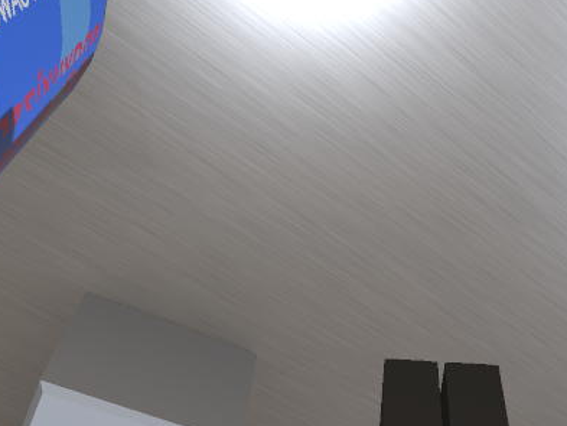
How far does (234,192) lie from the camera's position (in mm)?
126

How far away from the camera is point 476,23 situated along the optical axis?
0.103 metres

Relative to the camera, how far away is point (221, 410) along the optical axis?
0.134 metres

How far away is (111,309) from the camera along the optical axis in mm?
142

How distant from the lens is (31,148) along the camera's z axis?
125mm

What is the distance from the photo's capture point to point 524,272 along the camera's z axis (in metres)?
0.131

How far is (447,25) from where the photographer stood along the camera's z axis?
10.4 cm
